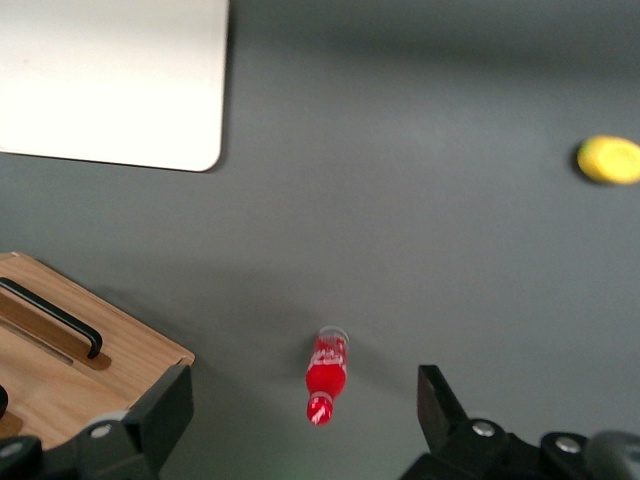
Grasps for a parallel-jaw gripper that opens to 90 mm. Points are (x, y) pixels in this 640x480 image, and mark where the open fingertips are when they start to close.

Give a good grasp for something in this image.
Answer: [[297, 388], [345, 411]]

